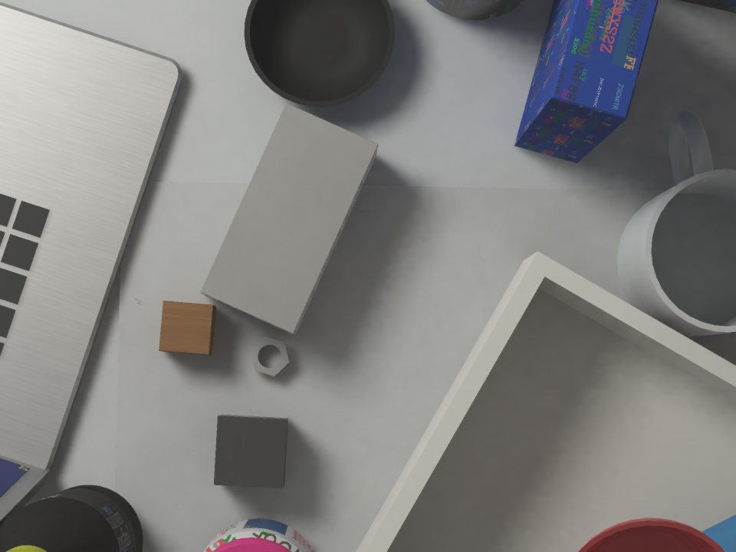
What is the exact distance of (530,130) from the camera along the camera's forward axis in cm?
101.5

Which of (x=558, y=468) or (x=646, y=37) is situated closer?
(x=646, y=37)

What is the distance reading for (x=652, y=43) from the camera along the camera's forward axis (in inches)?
42.92

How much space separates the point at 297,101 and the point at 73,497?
24.7 cm

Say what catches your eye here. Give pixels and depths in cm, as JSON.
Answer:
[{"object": "block", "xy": [290, 219], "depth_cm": 103.2}]

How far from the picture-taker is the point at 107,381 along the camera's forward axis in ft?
3.526

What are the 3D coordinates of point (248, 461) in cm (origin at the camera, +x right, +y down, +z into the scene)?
(-6.3, 9.8, 103.7)

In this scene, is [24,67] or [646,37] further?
[24,67]

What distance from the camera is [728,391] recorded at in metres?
1.044

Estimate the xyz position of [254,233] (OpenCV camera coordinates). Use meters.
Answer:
(-0.060, -0.022, 1.031)

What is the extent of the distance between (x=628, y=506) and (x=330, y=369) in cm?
17.8

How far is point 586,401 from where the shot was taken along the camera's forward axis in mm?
1075

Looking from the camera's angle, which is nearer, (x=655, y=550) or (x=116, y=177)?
(x=655, y=550)

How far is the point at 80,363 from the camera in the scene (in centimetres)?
106.3

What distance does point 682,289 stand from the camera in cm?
107.8

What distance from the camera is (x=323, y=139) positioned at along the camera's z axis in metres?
1.034

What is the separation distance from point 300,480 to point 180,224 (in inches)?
6.08

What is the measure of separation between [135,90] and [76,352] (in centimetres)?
14.6
